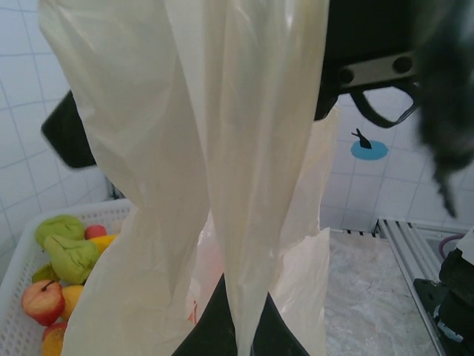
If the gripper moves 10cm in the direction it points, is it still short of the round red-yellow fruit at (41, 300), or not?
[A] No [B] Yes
[B] Yes
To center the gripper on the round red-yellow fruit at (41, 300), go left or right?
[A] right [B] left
[B] left
